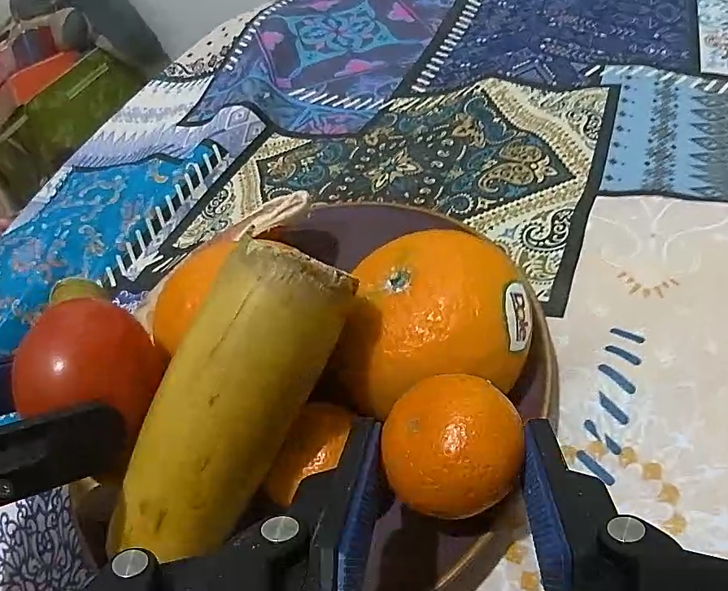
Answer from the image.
Could you work out the distance between point x=208, y=411 and point x=669, y=524? (in inches)
Answer: 5.0 inches.
Point x=560, y=550 and point x=669, y=524: how much farther off is the second one? (in inches)
Answer: 1.6 inches.
Tell me how far into the scene point x=208, y=411 sits, measured from the camera. (in inches)
Answer: 4.4 inches.
Compute the depth of point x=130, y=175 in camera coordinates. (in inches)
Answer: 14.8 inches.
Find out if point x=268, y=222 is farther than 3 inches from the camera
Answer: Yes.
Distance of point x=495, y=126 from the lens? (in inches)
Answer: 10.8 inches.
Say the depth of point x=150, y=189. (in inches)
Answer: 13.8 inches.
